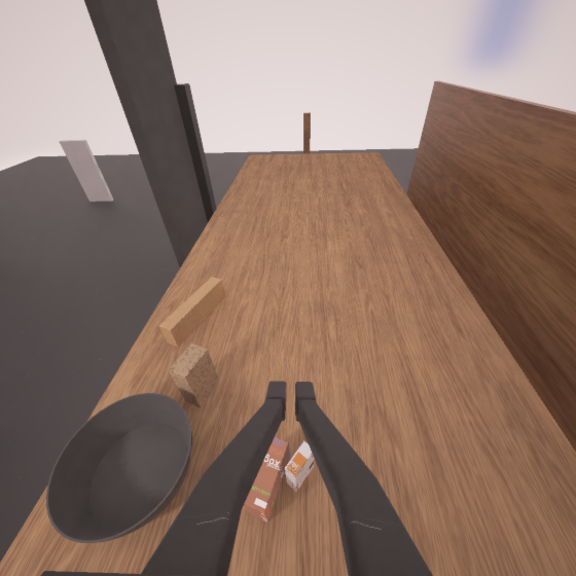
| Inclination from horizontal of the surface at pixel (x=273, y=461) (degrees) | 0 |
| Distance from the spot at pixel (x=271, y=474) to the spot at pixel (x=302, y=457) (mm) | 38 |
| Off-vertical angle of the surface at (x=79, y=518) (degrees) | 19 |
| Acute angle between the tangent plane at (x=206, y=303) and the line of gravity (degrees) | 1 |
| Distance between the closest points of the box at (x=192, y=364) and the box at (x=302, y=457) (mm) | 151 |
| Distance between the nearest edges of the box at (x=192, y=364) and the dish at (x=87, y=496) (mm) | 19 |
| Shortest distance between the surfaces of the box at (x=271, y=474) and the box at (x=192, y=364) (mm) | 117 |
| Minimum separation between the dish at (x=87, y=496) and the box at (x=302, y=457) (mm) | 104 |
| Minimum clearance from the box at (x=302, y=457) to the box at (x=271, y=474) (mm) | 7 |
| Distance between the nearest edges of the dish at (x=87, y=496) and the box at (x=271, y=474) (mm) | 70 |
